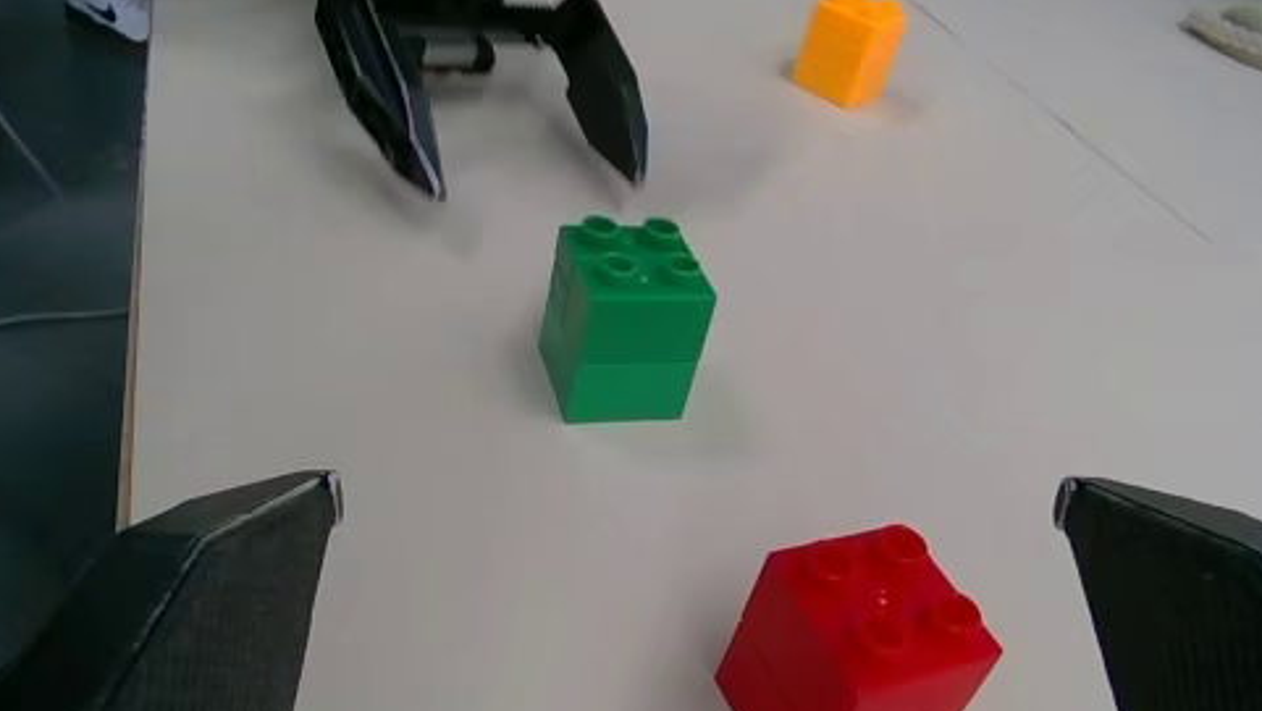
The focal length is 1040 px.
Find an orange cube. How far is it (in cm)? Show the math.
Position in the image: (856, 27)
Endpoints: (808, 29), (894, 61)
Apparent span = √((894 − 808)² + (61 − 29)²) = 92 px
Real span ≈ 4.0 cm
Distance = focal length × real span ÷ apparent span = 1040 × 4.0 ÷ 92 = 45.2 cm
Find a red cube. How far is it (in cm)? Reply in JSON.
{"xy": [856, 657], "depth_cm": 16.4}
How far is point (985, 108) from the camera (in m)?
0.474
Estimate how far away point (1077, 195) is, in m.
0.421
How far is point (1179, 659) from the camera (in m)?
0.080
